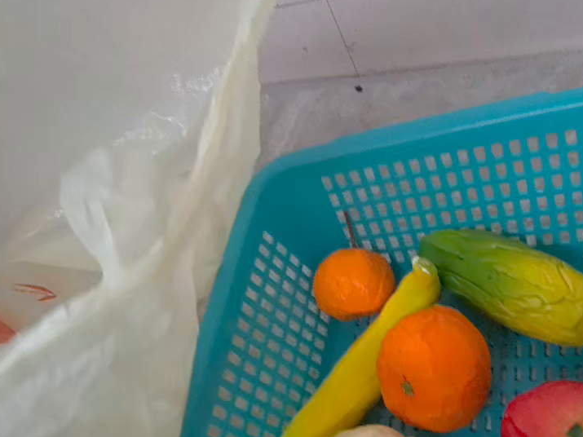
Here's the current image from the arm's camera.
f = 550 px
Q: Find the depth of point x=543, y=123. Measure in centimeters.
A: 30.5 centimeters
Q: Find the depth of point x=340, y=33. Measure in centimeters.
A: 56.0 centimeters
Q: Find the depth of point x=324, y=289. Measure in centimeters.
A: 38.0 centimeters
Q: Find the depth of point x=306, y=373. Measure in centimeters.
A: 37.6 centimeters
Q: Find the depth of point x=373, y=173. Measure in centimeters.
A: 37.0 centimeters
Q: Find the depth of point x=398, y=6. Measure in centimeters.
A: 51.3 centimeters
